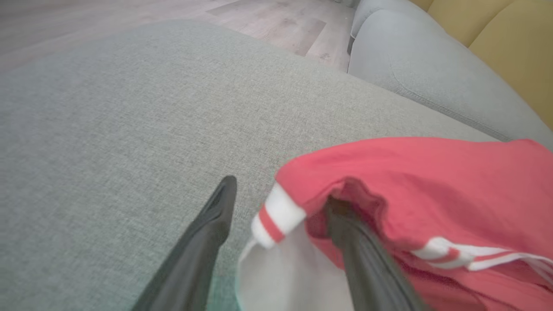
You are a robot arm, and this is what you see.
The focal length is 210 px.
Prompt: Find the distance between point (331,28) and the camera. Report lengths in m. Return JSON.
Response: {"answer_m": 1.845}

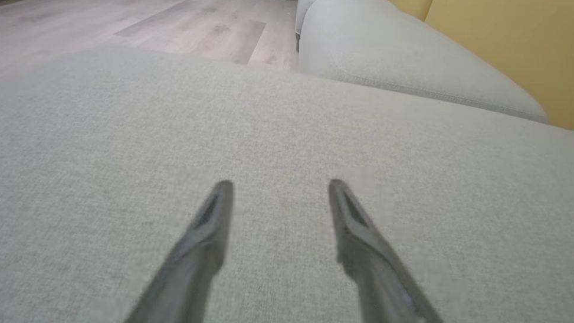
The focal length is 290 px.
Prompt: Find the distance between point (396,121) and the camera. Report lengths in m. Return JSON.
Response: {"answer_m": 0.338}

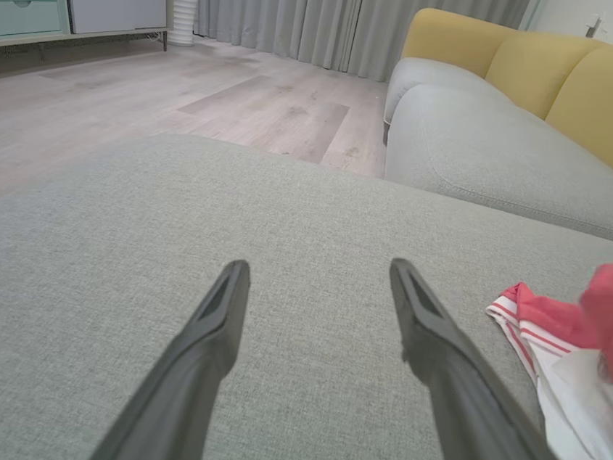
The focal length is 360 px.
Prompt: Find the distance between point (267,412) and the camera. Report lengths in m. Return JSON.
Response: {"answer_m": 0.180}

